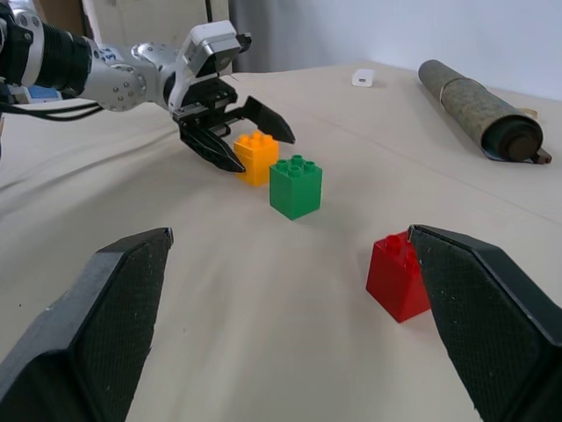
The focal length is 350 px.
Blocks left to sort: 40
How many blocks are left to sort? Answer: 40 blocks
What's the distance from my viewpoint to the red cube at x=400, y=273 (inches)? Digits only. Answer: 7.4
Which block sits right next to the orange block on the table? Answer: The green block
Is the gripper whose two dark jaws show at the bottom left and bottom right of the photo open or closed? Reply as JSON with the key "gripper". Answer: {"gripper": "open"}
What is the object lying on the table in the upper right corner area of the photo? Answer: It is a dark grey-green, roll-shaped cylinder lying on its side.
